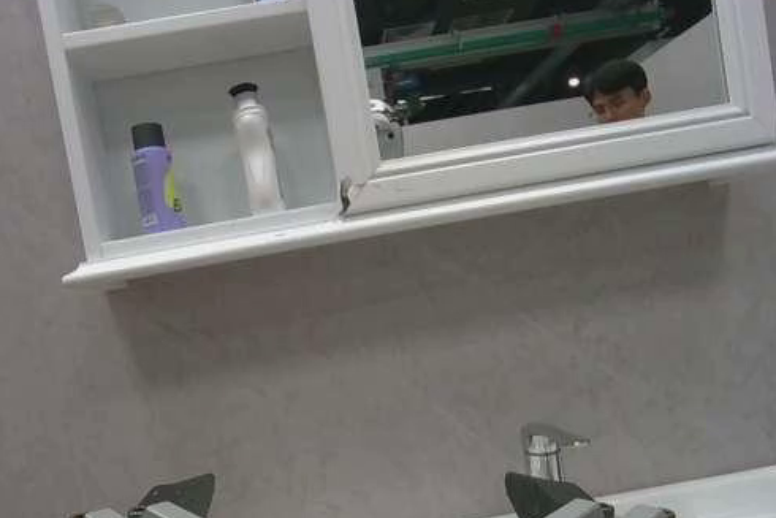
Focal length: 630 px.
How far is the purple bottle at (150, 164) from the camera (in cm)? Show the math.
Physical size: about 11.5 cm
Endpoints: (142, 124), (165, 230)
Size in pixels = sqrt((165 - 142)^2 + (230 - 124)^2) = 108 px
Depth = focal length * physical size / size in pixels = 630 * 11.5 / 108 = 67.1 cm
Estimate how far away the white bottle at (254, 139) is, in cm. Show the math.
Physical size: about 13.4 cm
Endpoints: (244, 90), (269, 211)
Size in pixels = sqrt((269 - 244)^2 + (211 - 90)^2) = 124 px
Depth = focal length * physical size / size in pixels = 630 * 13.4 / 124 = 68.1 cm
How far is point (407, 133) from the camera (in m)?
0.679
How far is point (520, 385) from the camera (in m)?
0.775
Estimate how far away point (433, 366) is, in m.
0.770
